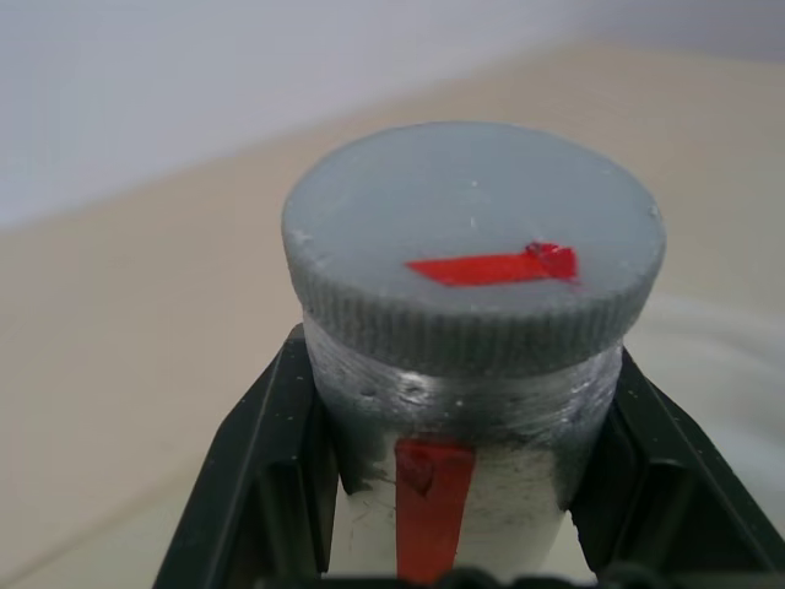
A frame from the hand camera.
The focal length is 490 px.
open gripper how much for the grey ribbed lid, in mm? No need to be exact. 45 mm
What's the z-distance of the grey ribbed lid from the camera, in mm? No need to be exact. 62 mm
